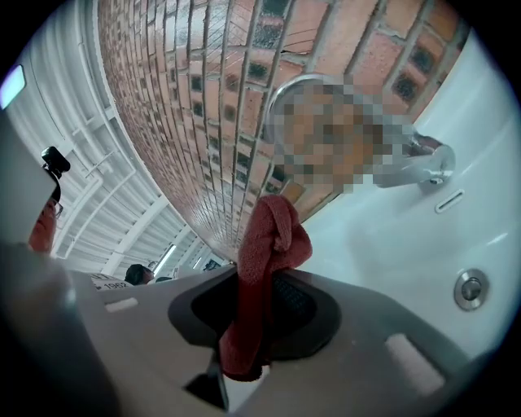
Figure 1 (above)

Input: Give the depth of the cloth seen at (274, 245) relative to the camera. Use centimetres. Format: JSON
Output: {"estimate_cm": 9.5}
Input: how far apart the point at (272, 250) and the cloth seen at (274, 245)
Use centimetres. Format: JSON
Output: {"estimate_cm": 0.4}
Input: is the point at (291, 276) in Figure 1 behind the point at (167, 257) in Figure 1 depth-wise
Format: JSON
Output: {"estimate": false}
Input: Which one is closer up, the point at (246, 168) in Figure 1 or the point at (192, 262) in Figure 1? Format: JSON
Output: {"estimate": "point at (246, 168) in Figure 1"}
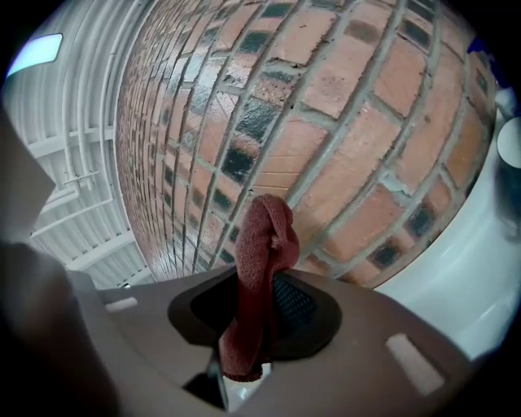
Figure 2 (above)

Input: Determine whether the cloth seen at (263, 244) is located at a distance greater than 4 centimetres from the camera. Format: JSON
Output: {"estimate": true}
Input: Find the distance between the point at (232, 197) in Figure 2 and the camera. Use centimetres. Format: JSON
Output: {"estimate_cm": 19.3}
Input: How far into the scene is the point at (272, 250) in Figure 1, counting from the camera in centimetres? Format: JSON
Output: {"estimate_cm": 9.5}
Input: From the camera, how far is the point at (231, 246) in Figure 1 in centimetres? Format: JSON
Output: {"estimate_cm": 166.0}
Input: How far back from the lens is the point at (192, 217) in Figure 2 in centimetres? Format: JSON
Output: {"estimate_cm": 27.0}
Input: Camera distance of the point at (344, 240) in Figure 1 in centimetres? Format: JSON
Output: {"estimate_cm": 27.3}
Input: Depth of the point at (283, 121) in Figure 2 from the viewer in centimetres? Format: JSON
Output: {"estimate_cm": 12.2}
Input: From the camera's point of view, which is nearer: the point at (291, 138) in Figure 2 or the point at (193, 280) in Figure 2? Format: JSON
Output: {"estimate": "point at (193, 280) in Figure 2"}
